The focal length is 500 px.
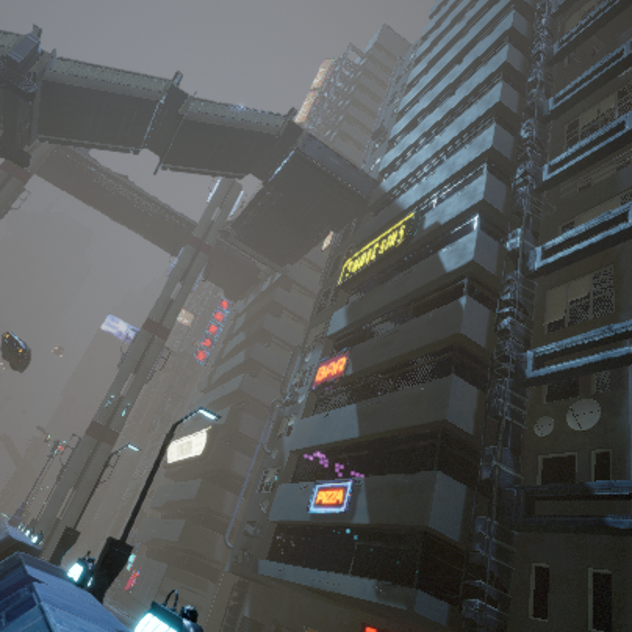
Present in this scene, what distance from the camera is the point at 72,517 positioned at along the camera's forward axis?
30.9 metres

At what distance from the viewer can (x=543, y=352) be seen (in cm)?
1495

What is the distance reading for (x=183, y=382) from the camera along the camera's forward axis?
6980cm

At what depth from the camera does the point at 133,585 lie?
36057mm

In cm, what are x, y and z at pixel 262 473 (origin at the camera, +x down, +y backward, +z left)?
(845, -2670, 304)

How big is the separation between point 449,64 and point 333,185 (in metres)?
9.69

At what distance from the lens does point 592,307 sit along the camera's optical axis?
17127 millimetres

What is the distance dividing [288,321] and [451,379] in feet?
99.0

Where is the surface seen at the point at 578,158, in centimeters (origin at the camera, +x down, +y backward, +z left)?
(-521, -1812, -850)

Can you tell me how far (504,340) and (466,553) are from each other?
240 inches

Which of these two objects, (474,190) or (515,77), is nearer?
(474,190)

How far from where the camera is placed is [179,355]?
7426 cm

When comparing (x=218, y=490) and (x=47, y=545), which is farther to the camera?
(x=218, y=490)

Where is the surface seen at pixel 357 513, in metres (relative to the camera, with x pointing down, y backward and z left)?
(6.14, -15.83, -1.18)

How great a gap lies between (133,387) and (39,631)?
3394 centimetres

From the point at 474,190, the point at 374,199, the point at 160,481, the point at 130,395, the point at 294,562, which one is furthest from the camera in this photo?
the point at 160,481

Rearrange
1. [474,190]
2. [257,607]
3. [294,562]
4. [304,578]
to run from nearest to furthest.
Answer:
[304,578] → [294,562] → [474,190] → [257,607]

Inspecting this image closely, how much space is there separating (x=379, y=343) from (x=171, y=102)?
58.0 ft

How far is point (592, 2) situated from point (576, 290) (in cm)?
1813

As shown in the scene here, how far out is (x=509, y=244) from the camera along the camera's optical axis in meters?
18.2

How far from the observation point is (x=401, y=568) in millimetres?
13751

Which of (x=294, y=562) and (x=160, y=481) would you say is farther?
(x=160, y=481)

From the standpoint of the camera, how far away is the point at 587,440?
14.7 m
